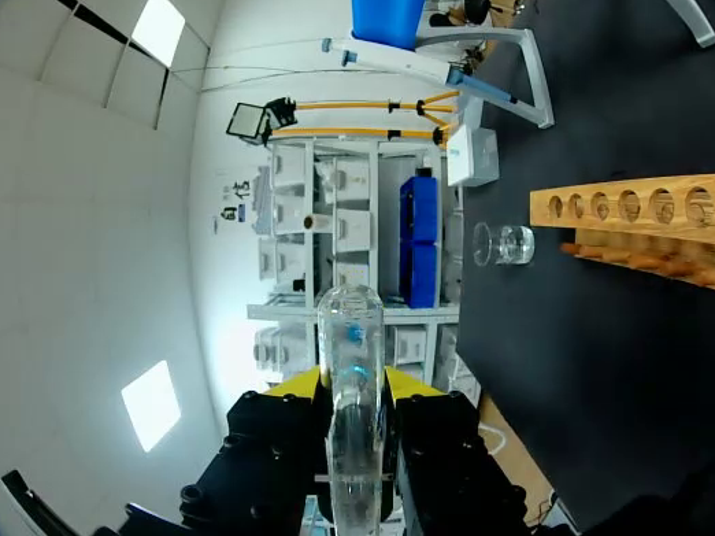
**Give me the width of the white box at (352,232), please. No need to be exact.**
212 mm

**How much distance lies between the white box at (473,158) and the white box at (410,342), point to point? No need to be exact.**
1692 mm

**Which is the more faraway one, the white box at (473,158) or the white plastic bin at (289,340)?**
The white plastic bin

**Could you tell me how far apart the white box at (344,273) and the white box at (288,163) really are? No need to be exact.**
816 mm

